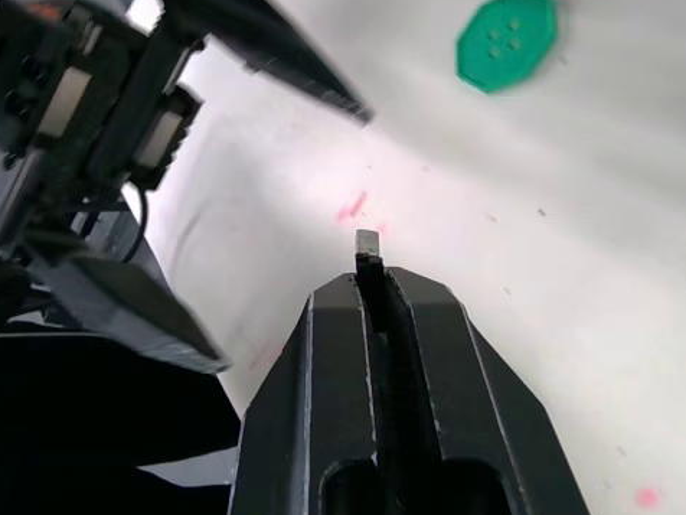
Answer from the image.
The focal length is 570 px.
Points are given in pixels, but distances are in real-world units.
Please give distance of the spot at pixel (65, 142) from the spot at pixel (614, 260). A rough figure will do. The Euclidean distance from the spot at pixel (65, 142) to the spot at pixel (614, 260) measures 17cm.
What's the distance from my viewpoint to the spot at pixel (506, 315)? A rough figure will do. The camera is separated from the spot at pixel (506, 315) by 21cm.
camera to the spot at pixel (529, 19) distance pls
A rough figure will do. The range from the camera to the spot at pixel (529, 19) is 23cm.
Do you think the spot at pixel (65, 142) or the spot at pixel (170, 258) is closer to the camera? Of the spot at pixel (170, 258) and the spot at pixel (65, 142), the one nearer the lens is the spot at pixel (65, 142).
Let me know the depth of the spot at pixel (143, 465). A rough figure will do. In camera coordinates, the spot at pixel (143, 465) has a depth of 78cm.
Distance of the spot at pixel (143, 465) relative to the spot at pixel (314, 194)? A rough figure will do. The segment joining the spot at pixel (314, 194) and the spot at pixel (143, 465) has a length of 63cm.
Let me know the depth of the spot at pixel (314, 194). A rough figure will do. From the lens, the spot at pixel (314, 194) is about 30cm away.
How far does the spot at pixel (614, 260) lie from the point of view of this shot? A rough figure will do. Seen from the camera, the spot at pixel (614, 260) lies at a depth of 19cm.
